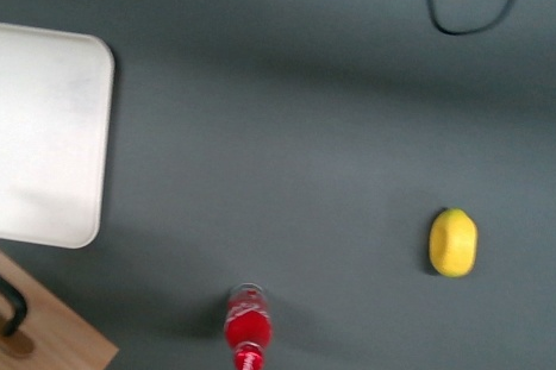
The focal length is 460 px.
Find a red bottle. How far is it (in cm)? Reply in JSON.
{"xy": [248, 328], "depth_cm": 48.6}
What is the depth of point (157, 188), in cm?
60.0
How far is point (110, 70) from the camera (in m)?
0.571
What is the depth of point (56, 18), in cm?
56.5
